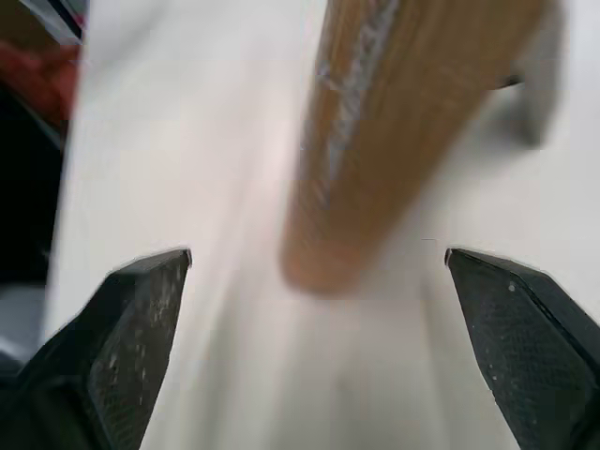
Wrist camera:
[request] Guess how far the surface at (156,340) is from the lens. In cm, please. Number only.
[reply] 7.9
[request] Can you tell if the surface at (173,317) is more than 5 cm away from the camera? True or false?
[reply] true
[request] If I'm looking through this camera, how far away is the surface at (355,397)? In cm, please. Number only.
[reply] 12.6
[request] camera to the surface at (548,143) distance pls
In cm, please. Number only.
[reply] 16.3
[request] camera to the surface at (506,375) distance pls
In cm, please. Number only.
[reply] 7.5
